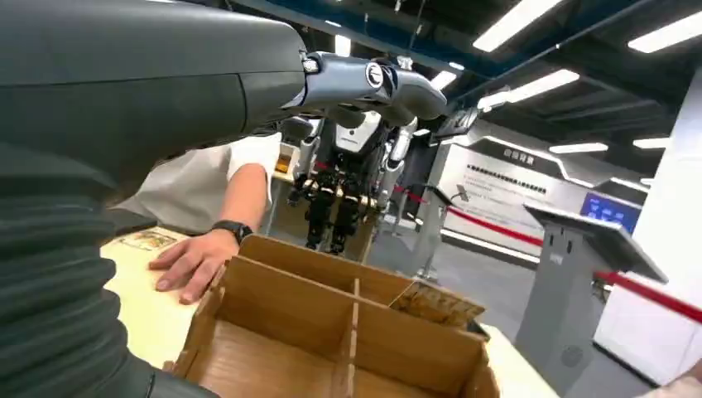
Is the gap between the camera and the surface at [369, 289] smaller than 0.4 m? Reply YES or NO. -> YES
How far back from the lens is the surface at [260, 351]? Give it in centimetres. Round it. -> Close to 26 cm.
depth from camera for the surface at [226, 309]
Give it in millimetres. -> Looks like 277 mm.
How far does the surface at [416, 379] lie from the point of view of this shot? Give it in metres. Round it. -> Estimated at 0.28 m.
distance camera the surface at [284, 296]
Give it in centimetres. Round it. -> The surface at [284, 296] sits about 27 cm away.
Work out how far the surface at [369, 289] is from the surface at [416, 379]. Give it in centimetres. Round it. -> 8 cm or so.
